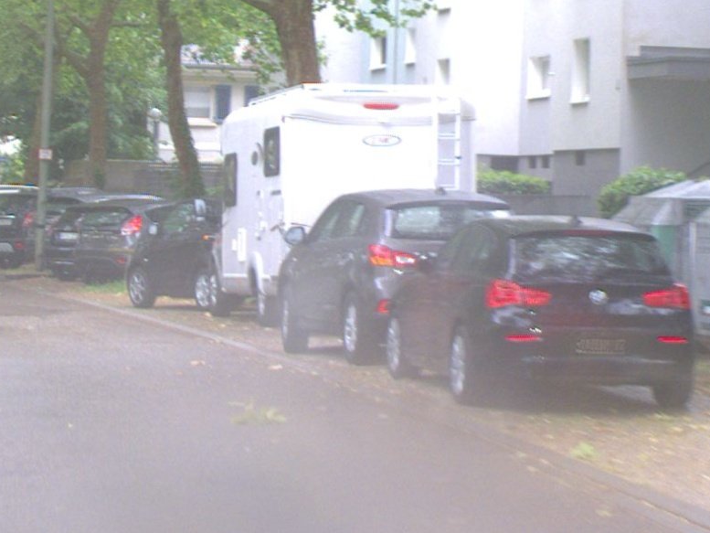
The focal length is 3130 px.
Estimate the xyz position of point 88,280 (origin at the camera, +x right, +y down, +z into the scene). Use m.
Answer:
(-4.10, 0.21, 48.07)

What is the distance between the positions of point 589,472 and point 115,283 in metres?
30.3

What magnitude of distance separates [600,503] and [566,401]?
807 cm

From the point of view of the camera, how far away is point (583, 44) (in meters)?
71.8

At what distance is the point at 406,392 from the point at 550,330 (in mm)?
1223

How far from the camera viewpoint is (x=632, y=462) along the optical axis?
17581 mm

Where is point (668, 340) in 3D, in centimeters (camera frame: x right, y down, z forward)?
(228, 54, 2287)

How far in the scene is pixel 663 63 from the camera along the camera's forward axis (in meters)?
66.7

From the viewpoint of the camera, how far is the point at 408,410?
69.5ft

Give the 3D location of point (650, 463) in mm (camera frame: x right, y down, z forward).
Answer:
(1657, 1096, 17615)

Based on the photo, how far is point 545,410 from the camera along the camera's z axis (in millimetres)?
22002

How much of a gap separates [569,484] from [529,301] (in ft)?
21.9

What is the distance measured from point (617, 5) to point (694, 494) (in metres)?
54.6

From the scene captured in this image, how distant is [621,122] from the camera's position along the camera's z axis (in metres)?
69.0

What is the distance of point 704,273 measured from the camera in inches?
1119

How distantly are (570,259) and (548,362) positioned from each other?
768 mm

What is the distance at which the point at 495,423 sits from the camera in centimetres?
2040

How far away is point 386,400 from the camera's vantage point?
22.1 metres
